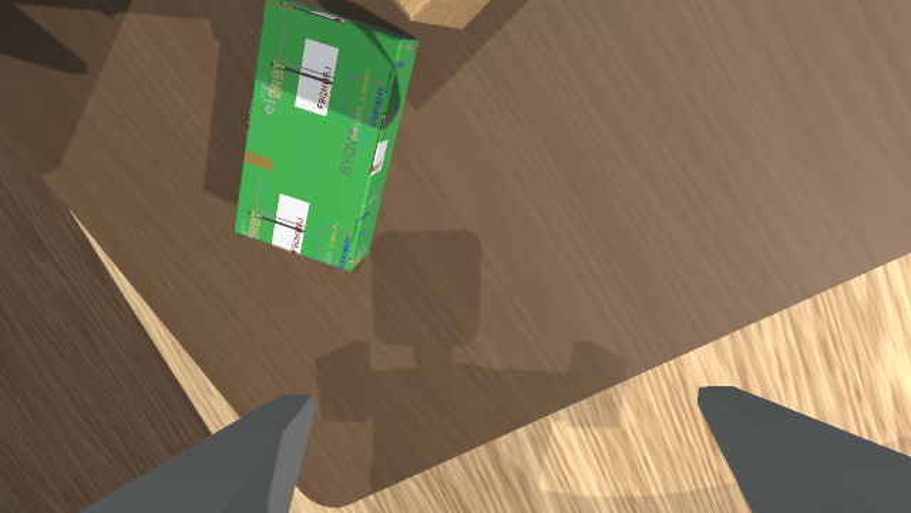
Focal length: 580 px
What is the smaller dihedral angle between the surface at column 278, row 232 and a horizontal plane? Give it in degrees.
0
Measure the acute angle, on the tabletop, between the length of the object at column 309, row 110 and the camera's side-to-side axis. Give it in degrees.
74
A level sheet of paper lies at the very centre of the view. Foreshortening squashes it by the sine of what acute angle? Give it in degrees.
68
